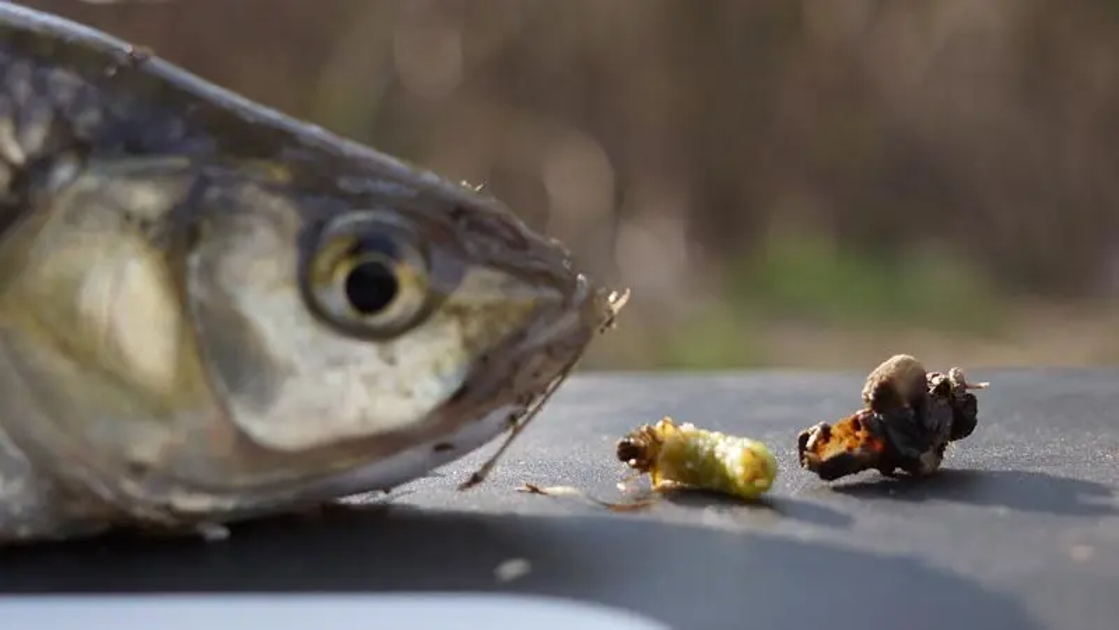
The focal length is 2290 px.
How far are the food debris at (683, 464) and the brown bait clump at (894, 423) from each other? Report lengths in inches. Digits only. Answer: 0.8
For this image, determine the depth of the food debris at (683, 464). Report lengths in inches. Digits only. Answer: 8.5
depth of the brown bait clump
Report lengths in inches. Digits only. Answer: 8.7
Give an estimate of the overall length of the food debris at (683, 464). Report lengths in inches. Digits only. Answer: 1.0
